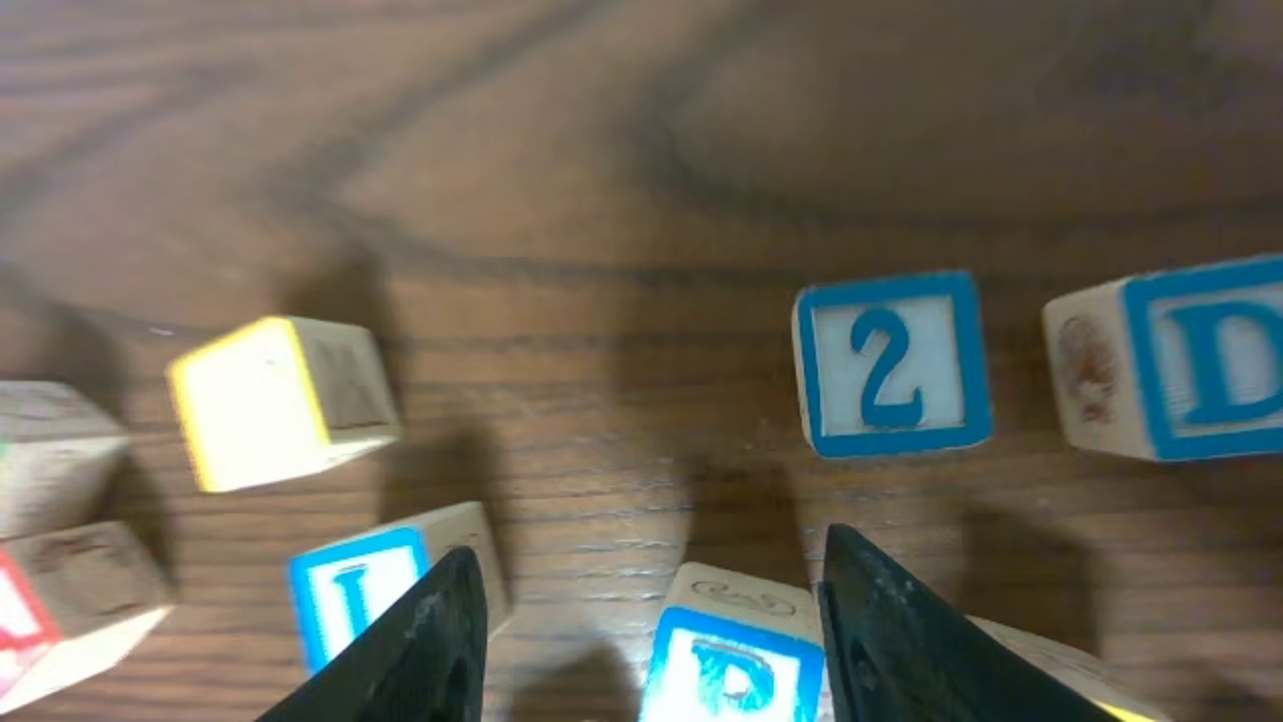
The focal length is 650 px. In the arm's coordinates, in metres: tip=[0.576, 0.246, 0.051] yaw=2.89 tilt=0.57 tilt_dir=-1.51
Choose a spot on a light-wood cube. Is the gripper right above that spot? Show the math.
Light-wood cube: at (87, 598)
Going straight down, the gripper lands at: (682, 538)
Error right in the image ≈ -0.141 m
Error up in the image ≈ -0.017 m
Image right, in the arm's axes = (cos(yaw), sin(yaw)) = (cos(2.89), sin(2.89)) = (-0.969, 0.249)
Image up, in the arm's axes = (-sin(yaw), cos(yaw)) = (-0.249, -0.969)
Move = error right · image right + error up · image up = -0.141 · (-0.969, 0.249) + (-0.017) · (-0.249, -0.969) = (0.141, -0.019) m
Target = tip + move = (0.576, 0.246) + (0.141, -0.019) = (0.717, 0.227) m
Length of the move = √(0.141² + (-0.019)²) = 0.142 m
Lined up (within 0.02 m)? 0.142 ≥ 0.02, so no
